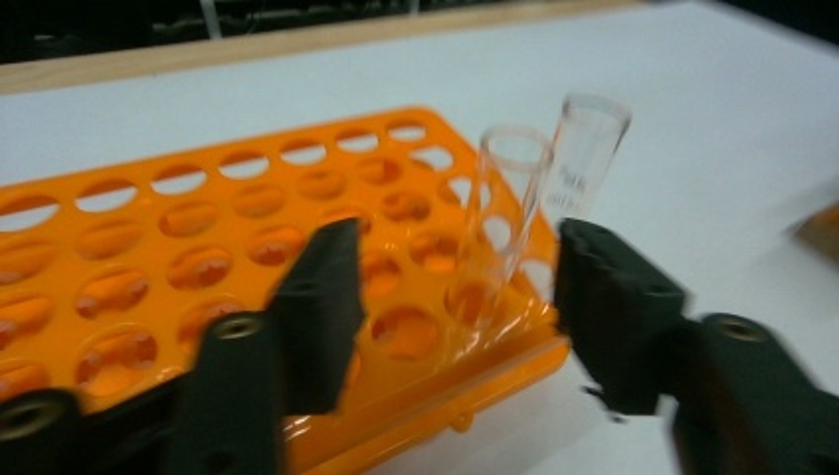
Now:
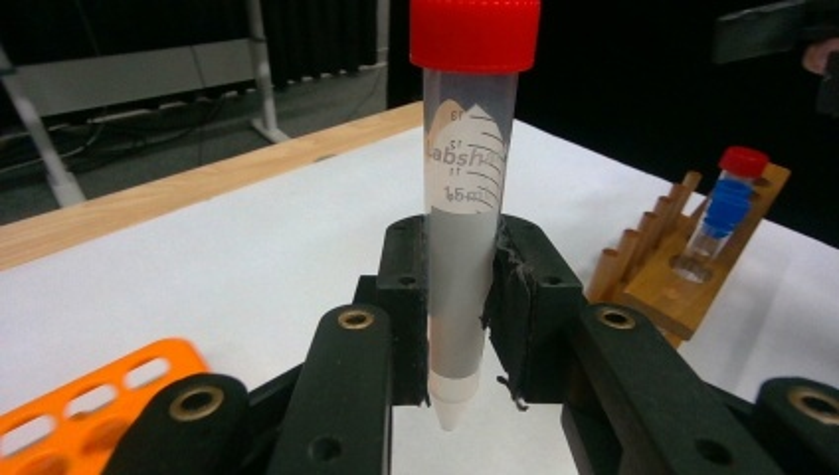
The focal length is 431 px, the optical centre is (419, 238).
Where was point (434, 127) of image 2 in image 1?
moved
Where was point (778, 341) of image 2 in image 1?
out of view
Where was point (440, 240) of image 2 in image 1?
moved
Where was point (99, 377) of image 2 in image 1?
[360, 125]
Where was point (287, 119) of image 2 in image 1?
hidden
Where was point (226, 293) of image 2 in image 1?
hidden
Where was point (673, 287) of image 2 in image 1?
out of view
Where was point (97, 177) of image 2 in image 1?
hidden
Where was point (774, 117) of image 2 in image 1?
out of view
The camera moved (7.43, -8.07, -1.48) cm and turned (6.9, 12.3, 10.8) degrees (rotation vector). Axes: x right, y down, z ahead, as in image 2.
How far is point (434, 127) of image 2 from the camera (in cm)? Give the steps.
In image 1: it moved, so can't triangulate
Estimated depth ~ 7.3 cm
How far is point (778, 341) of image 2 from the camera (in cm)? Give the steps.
In image 1: out of view, so can't triangulate
Estimated depth ~ 31.1 cm
